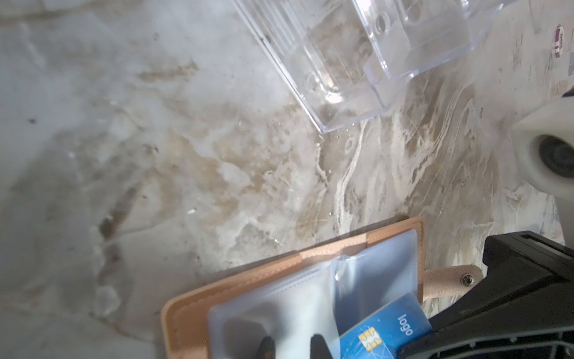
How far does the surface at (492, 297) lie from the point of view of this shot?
Maybe 4.5 inches.

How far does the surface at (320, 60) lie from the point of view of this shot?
Maybe 4.7 inches.

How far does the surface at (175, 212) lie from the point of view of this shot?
Maybe 3.3 inches.

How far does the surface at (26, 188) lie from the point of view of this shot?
Maybe 2.6 inches.

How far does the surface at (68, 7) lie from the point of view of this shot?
Maybe 2.8 inches.

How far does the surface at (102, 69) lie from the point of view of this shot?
Maybe 3.0 inches.

